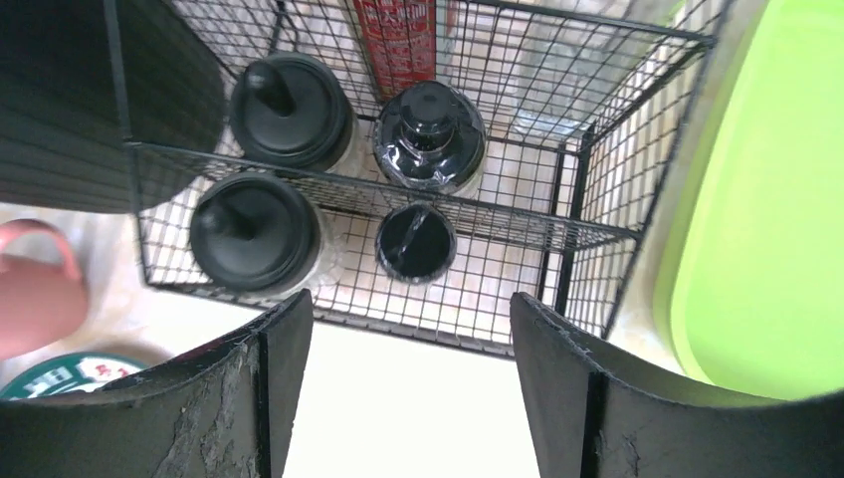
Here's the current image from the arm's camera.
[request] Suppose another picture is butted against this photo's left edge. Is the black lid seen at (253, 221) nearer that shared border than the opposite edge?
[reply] Yes.
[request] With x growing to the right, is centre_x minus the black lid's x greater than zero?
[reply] Yes.
